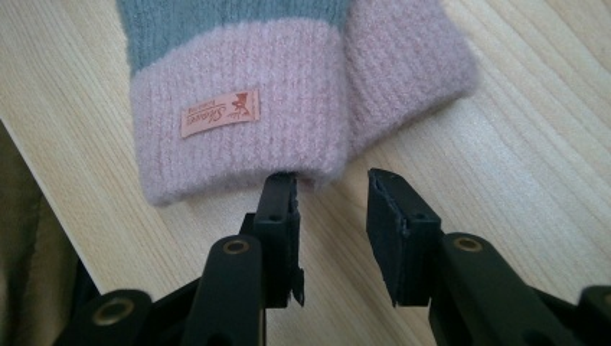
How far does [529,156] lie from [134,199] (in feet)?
0.53

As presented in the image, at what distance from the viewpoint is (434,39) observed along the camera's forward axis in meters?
0.11

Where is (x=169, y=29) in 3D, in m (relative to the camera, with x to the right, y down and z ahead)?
(-0.051, -0.054, 0.117)

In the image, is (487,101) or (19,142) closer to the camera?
(487,101)

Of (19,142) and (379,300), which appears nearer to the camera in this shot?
(379,300)

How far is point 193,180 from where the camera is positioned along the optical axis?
0.11 m

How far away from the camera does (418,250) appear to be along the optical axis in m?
0.07

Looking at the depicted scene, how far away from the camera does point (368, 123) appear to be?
109mm

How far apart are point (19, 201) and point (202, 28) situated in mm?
172

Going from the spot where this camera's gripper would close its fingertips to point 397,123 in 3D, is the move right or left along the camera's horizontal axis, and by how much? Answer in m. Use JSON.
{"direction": "right", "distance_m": 0.023}

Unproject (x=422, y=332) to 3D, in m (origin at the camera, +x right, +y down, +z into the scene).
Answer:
(0.045, 0.061, 0.119)

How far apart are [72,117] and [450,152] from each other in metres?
0.16

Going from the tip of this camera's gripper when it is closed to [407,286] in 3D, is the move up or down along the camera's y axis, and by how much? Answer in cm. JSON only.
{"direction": "down", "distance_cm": 2.0}

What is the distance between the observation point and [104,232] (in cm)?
13.6

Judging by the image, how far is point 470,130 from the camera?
12.0 cm

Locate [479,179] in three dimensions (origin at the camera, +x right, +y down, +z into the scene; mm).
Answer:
(67, 3, 119)

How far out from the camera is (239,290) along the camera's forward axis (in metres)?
0.06

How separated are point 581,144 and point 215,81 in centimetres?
13.5

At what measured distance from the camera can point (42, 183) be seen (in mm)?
141

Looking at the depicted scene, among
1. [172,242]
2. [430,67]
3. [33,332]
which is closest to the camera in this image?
[430,67]

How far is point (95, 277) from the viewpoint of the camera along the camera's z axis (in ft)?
0.45

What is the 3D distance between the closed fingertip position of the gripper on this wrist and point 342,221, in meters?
0.02

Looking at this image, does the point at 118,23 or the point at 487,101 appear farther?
the point at 118,23

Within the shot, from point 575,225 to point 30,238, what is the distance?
0.906ft

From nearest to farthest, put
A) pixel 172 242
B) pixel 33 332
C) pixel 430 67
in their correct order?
pixel 430 67 → pixel 172 242 → pixel 33 332

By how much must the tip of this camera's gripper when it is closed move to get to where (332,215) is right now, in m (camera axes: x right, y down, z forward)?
(0.002, 0.011, 0.013)

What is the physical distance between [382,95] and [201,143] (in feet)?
0.21
